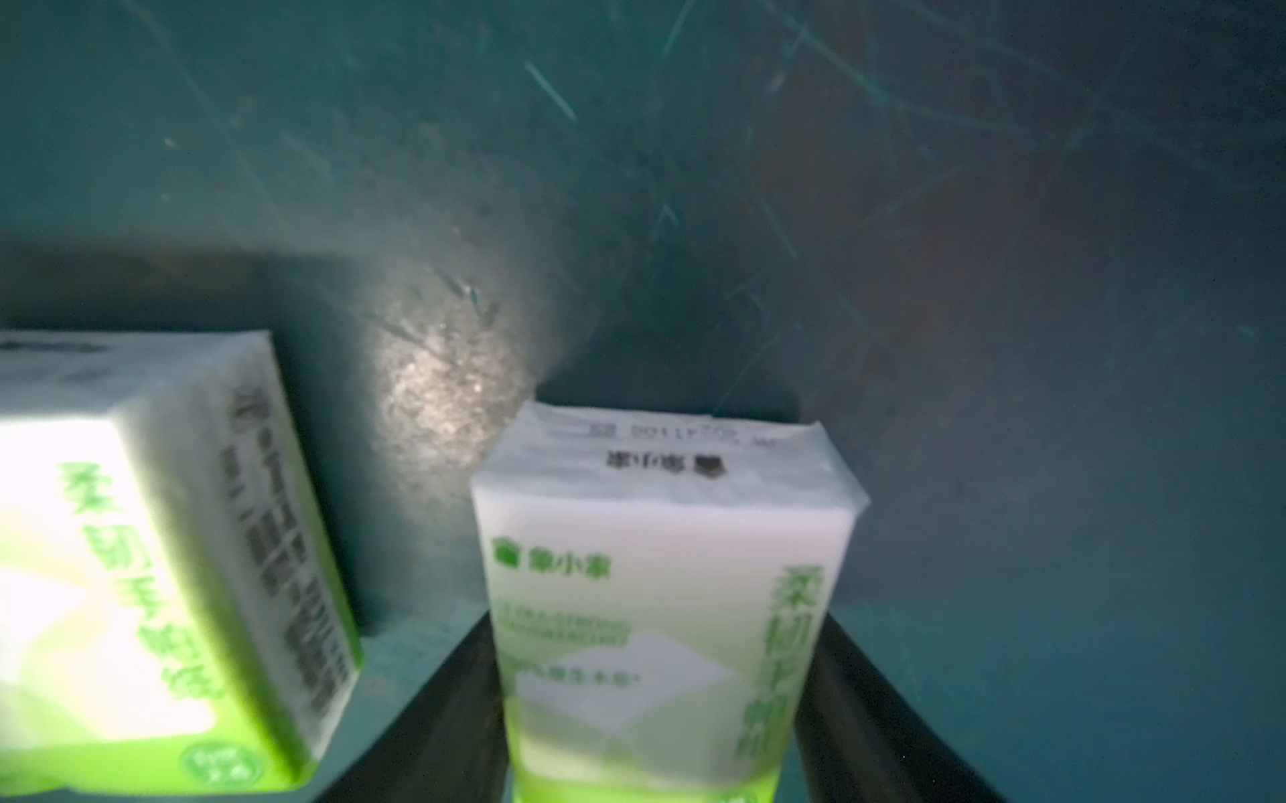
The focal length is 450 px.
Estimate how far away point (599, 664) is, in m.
0.069
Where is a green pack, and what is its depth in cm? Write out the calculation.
Location: (661, 591)
Edges: (489, 602), (828, 602)
Size in the image = 828 - 489 = 339 px
Physical size ≈ 5.1 cm
Depth = focal length · physical size / size in the image = 450 · 5.1 / 339 = 6.8 cm
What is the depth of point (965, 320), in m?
0.080
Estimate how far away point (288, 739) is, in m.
0.078
